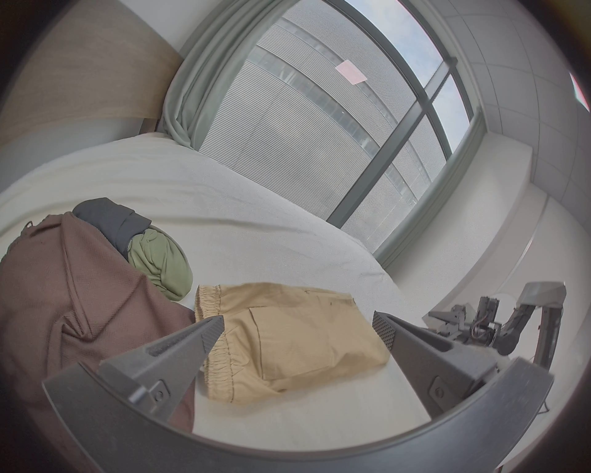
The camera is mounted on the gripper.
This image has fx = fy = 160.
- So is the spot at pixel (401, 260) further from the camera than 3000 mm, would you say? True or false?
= False
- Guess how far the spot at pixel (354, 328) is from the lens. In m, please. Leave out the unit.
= 0.398
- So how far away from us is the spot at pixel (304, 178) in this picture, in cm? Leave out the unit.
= 126.9
